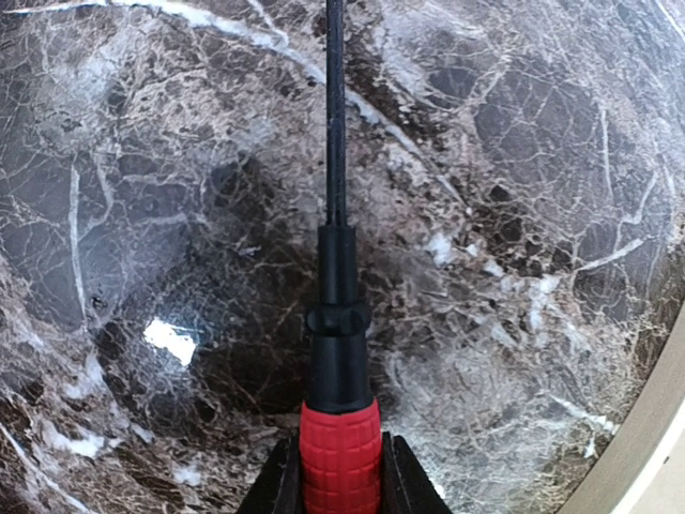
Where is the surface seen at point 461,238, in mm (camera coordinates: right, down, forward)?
(38, -6, 103)

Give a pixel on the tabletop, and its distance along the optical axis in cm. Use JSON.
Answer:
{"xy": [514, 214], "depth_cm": 10.5}

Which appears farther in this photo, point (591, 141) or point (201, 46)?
point (591, 141)

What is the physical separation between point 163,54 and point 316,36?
0.145 ft

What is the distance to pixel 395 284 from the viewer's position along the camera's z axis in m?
0.100

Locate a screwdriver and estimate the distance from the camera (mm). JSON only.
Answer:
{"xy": [339, 451], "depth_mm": 74}

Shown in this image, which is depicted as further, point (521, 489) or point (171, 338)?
point (521, 489)

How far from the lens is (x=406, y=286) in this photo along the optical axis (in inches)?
3.97

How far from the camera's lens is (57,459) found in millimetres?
87

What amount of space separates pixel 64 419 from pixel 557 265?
0.559 ft

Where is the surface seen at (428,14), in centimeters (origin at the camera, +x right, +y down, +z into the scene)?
(3.0, -7.8, 9.7)

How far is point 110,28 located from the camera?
8.2 cm

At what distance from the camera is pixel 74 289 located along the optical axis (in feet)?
0.283

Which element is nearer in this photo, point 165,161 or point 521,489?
point 165,161

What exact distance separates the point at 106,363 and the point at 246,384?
0.042m

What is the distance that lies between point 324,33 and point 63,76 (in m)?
0.081

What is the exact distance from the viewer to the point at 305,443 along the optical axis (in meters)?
0.078

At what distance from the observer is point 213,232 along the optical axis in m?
0.092

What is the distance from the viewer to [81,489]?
8.9cm
